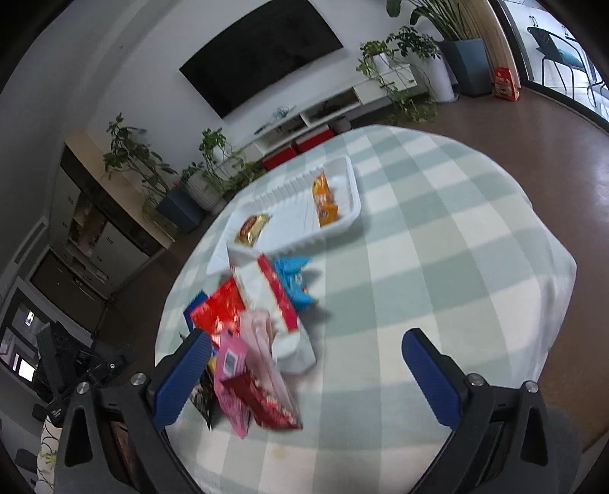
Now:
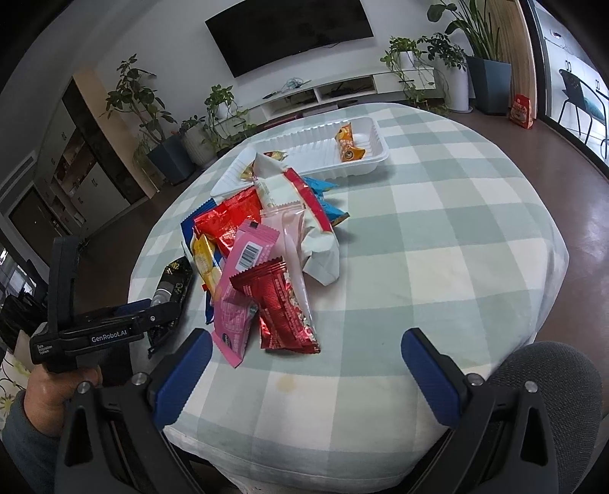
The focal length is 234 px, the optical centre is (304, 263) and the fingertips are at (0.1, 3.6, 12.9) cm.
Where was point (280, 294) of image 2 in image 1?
[256, 396]
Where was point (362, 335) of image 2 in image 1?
[335, 415]
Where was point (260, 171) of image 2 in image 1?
[237, 261]
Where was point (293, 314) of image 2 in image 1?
[270, 408]
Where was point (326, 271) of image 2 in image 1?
[299, 361]
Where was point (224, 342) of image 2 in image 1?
[230, 420]
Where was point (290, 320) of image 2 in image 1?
[269, 413]
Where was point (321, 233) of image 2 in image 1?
[288, 334]
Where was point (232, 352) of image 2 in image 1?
[238, 427]
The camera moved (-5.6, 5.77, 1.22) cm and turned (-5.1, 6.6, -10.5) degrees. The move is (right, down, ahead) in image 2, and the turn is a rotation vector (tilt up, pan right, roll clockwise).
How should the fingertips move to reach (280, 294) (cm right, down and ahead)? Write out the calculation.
In image 1: (256, 396)
Lens distortion: too large to triangulate
Depth ≈ 14.0 cm
Right of the camera = (x - centre x) × depth / focal length = (280 - 304) × 14.0 / 234 = -1.4 cm
Down from the camera = (y - centre y) × depth / focal length = (294 - 263) × 14.0 / 234 = 1.9 cm
Offset = (right, down, depth) - fingertips = (-1.4, 1.9, 14.0) - (0.1, 3.6, 12.9) = (-1.5, -1.7, 1.1) cm
Between the fingers? maybe
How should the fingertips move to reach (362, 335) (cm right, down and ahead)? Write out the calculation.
In image 1: (335, 415)
Lens distortion: large, but it mostly cancels out here
Corrected for the turn = (335, 415) rotated by (5.1, -6.6, 10.5) degrees = (282, 387)
Shift in x = 282 - 362 = -80 px
Pixels from centre = 282 - 304 = -22 px
Depth = (focal length × move right - pixels from centre × move ahead) / shift = (234 × (-5.6) - (-22) × 1.22) / (-80) = (-1310.4 - (-26.84)) / (-80) = -1283.56 / (-80) = 16.0 cm
Right of the camera ≈ 4.2 cm
Down from the camera ≈ 5.3 cm
Offset = (right, down, depth) - fingertips = (4.2, 5.3, 16.0) - (0.1, 3.6, 12.9) = (4.1, 1.7, 3.1) cm
Between the fingers? no
